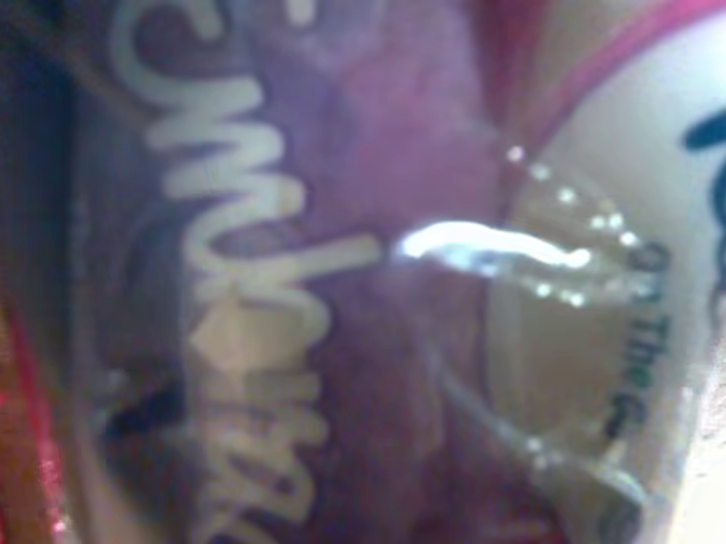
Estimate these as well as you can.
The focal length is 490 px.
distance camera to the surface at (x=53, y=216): 12.5 centimeters.
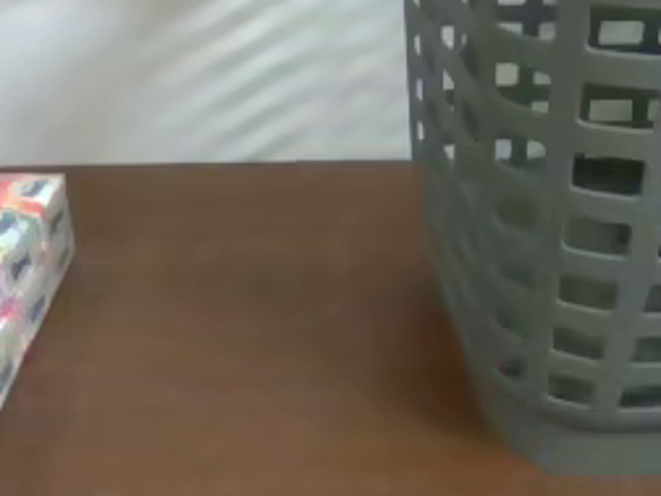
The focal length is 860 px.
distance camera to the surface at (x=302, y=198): 57.5 centimeters.
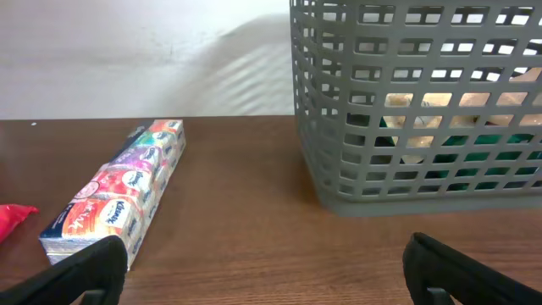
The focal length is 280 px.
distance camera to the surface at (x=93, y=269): 7.6 centimeters.
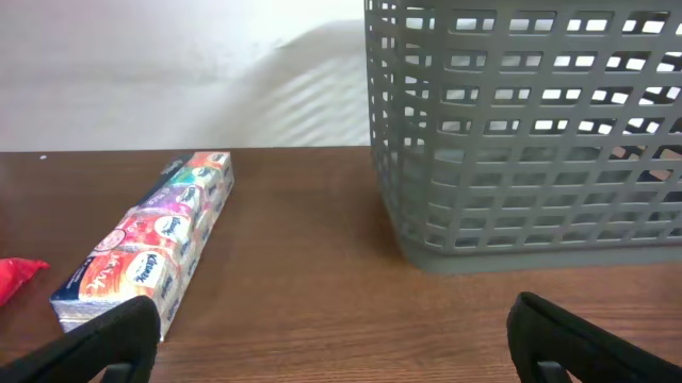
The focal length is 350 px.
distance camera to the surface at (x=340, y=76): 56.7 centimeters.
